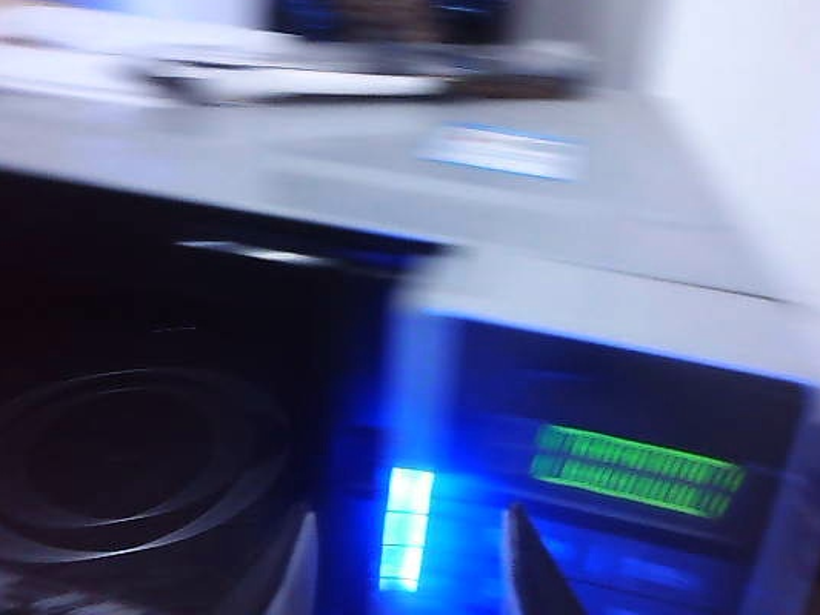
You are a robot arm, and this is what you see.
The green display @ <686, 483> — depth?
Somewhere near 5.5 in.
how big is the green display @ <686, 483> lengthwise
About 1.6 in.
